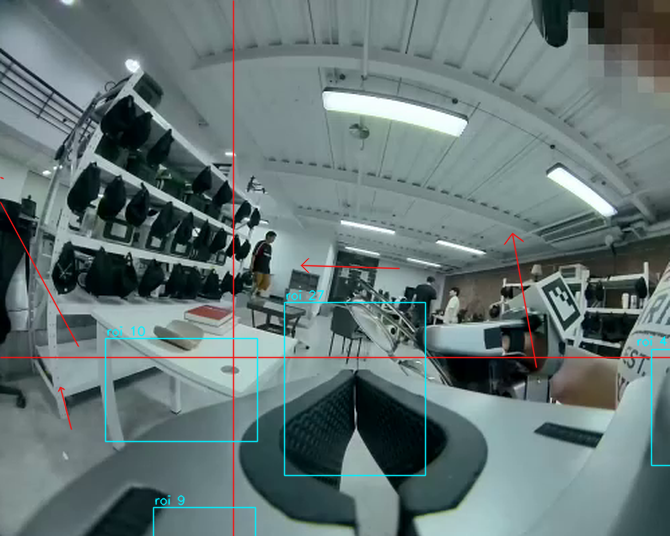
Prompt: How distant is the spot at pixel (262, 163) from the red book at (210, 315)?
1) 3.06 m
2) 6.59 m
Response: 1

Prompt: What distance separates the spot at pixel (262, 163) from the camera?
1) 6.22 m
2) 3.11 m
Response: 2

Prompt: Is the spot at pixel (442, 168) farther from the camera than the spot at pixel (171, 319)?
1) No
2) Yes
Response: 2

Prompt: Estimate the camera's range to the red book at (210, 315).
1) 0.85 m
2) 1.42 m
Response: 1

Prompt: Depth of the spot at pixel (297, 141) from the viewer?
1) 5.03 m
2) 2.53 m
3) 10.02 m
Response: 2

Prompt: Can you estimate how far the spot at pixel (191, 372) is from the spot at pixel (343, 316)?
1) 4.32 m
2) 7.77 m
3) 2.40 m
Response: 3

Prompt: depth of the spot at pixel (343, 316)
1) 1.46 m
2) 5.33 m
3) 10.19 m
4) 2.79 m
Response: 4

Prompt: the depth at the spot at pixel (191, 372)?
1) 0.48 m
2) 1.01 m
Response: 1

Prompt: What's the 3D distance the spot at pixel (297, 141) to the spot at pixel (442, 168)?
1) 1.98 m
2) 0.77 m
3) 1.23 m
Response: 1

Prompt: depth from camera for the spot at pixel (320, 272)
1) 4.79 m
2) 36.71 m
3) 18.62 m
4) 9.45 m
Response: 1

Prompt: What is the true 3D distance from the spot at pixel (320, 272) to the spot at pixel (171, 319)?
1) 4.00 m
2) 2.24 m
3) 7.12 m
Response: 1

